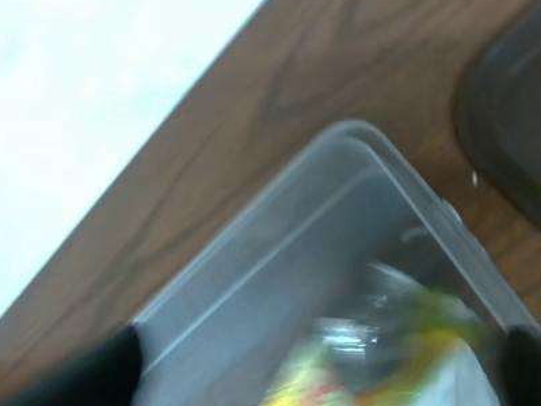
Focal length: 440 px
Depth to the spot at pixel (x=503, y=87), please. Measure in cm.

23

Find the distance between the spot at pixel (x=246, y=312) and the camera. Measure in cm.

25

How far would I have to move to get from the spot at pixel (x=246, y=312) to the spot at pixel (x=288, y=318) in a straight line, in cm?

4

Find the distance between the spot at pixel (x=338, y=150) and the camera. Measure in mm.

175

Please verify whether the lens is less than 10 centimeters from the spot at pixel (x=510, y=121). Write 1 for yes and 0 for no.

0

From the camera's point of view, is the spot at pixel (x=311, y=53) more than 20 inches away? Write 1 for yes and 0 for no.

0

